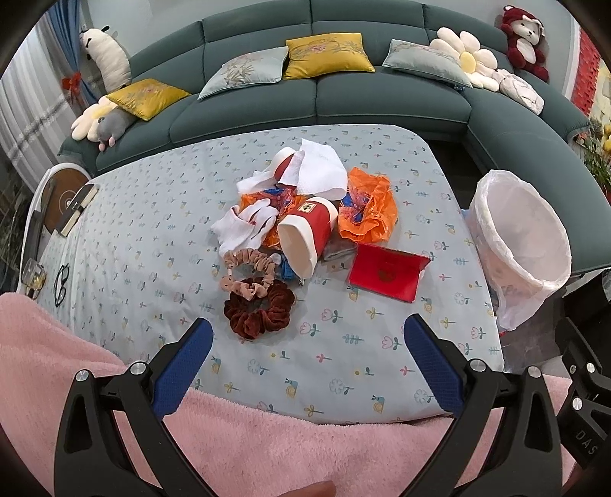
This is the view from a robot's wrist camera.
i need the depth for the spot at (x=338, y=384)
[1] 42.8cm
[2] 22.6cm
2
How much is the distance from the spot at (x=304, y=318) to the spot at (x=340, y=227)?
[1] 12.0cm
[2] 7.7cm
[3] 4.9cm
1
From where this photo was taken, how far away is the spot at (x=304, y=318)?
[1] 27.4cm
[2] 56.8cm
1
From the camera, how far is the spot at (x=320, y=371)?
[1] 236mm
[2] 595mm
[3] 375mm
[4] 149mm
1
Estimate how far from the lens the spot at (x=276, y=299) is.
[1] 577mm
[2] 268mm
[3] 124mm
2
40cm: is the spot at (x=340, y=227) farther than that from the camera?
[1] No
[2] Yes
1
